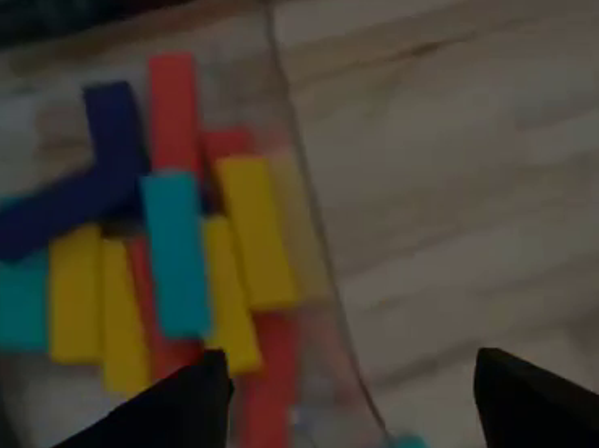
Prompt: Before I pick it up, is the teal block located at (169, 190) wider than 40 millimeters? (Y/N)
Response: N

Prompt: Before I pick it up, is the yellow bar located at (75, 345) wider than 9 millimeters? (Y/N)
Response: Y

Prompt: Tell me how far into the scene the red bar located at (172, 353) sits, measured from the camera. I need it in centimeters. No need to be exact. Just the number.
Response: 25

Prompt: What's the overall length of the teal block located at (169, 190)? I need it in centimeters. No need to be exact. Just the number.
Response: 8

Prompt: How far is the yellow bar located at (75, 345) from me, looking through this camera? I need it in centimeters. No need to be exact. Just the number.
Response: 25

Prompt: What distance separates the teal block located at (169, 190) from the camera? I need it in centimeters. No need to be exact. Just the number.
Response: 25

